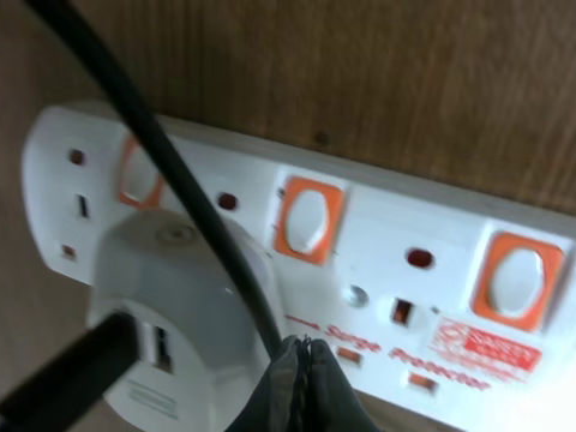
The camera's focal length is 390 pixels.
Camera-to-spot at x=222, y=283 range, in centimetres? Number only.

8.7

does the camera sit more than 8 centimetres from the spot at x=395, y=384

yes

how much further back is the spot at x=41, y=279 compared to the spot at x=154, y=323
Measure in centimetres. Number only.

12.5

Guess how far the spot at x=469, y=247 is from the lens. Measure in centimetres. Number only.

9.2

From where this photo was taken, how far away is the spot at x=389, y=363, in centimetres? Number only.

11.2

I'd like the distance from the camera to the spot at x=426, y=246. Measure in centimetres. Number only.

9.5

